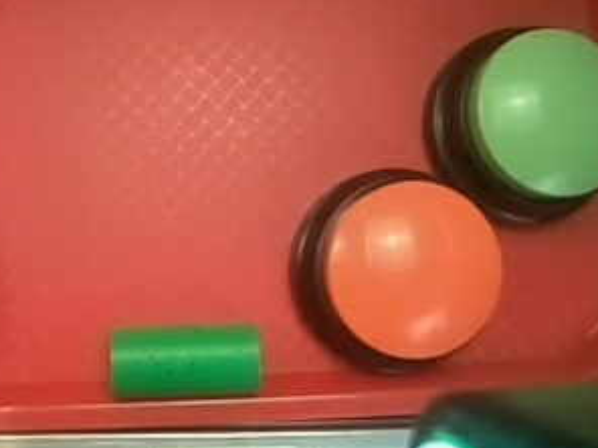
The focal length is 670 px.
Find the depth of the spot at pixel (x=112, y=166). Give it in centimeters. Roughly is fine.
Approximately 29 cm.

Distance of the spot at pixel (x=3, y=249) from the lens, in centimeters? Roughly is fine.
I'd estimate 27 cm.

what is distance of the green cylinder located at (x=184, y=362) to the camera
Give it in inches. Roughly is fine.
Estimated at 10 in.

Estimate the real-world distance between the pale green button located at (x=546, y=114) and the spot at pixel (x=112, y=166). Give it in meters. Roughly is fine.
0.18 m or so.

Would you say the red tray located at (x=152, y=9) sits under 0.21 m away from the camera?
No

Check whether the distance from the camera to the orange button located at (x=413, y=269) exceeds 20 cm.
Yes

